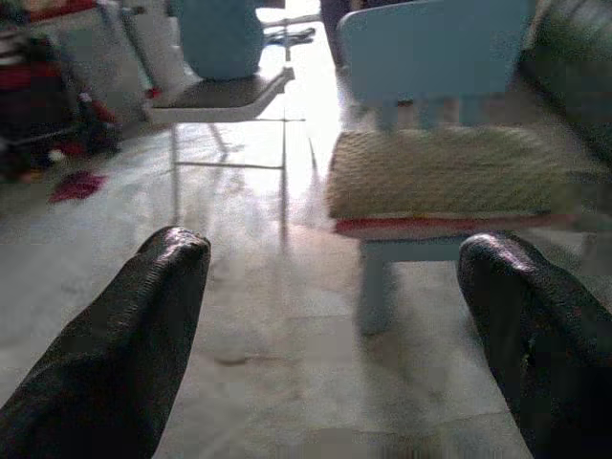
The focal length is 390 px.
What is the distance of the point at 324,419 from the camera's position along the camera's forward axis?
2.717 ft

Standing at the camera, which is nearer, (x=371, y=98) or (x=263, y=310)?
(x=371, y=98)

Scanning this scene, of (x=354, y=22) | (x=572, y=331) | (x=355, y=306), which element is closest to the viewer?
(x=572, y=331)

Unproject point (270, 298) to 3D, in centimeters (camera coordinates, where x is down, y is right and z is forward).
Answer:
(18.7, -10.9, 106.5)

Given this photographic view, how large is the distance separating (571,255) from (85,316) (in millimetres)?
1236

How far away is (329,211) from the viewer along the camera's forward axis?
28.13 inches

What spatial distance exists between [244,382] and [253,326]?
0.489 feet

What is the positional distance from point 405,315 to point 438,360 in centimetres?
13.2

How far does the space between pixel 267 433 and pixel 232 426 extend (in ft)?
0.26

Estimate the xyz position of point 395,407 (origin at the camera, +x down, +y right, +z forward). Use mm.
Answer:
(378, 181, 830)

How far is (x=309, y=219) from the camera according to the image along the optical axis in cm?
129.0

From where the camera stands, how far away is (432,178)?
709mm

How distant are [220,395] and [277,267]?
39.0 centimetres

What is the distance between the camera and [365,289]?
88.0 centimetres

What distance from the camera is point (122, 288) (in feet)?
0.23

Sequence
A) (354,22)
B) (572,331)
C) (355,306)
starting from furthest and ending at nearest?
1. (355,306)
2. (354,22)
3. (572,331)

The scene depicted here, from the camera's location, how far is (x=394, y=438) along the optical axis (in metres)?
0.80

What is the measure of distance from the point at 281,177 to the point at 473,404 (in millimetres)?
804

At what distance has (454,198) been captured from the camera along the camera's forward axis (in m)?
0.68

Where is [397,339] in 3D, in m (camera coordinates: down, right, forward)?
(0.261, 0.207, 0.930)

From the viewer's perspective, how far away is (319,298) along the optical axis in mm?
1044

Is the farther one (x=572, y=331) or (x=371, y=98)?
(x=371, y=98)

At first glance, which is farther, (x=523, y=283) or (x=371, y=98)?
(x=371, y=98)
